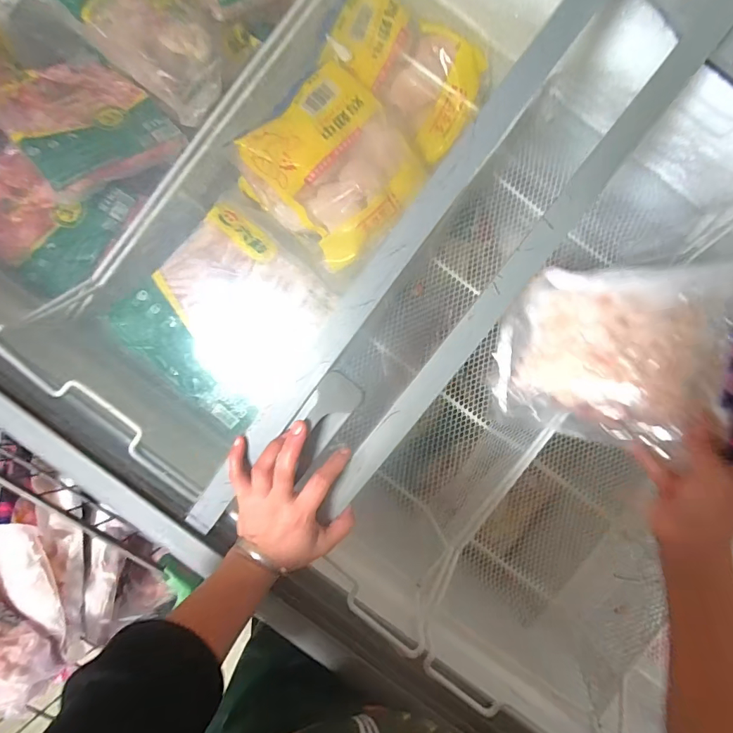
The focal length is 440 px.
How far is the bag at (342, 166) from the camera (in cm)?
60.2
